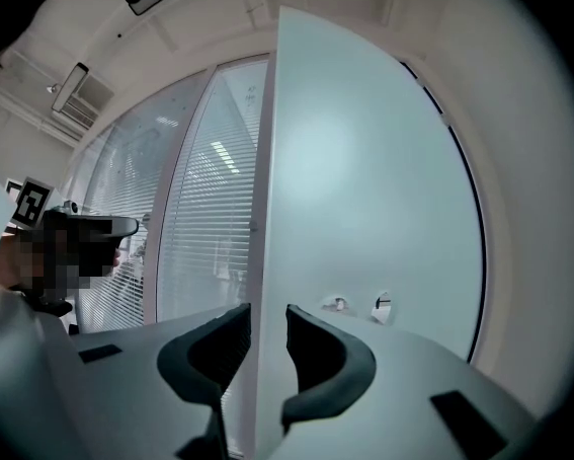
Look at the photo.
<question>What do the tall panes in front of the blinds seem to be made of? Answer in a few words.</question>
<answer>Clear glass.</answer>
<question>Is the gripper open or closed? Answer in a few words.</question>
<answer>Open, with a gap between the jaws.</answer>
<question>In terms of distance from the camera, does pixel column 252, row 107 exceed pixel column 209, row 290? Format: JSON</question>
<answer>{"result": true}</answer>
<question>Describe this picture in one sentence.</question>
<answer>A fisheye view from a gripper looks up past its two black jaws at a tall pale panel and glass panes with blinds, with a hand holding a dark device at the left.</answer>
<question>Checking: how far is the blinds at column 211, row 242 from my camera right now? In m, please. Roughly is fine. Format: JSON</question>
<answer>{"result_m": 0.48}</answer>
